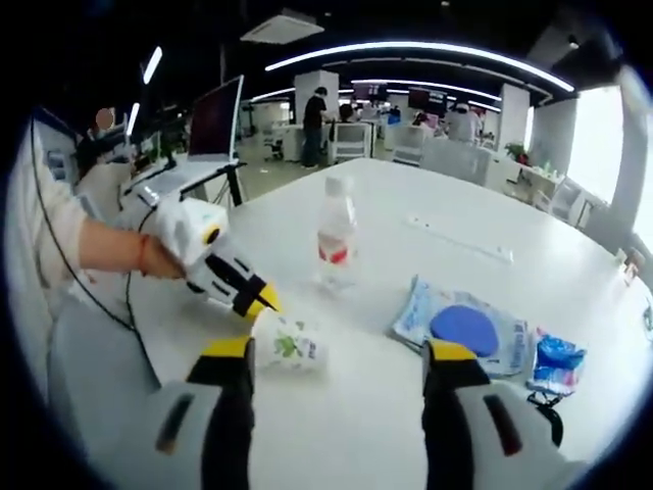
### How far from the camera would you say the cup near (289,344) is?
It's 0.197 m away.

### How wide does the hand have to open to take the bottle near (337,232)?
I'd estimate 0.048 m.

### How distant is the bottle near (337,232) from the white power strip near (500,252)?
Around 0.421 m.

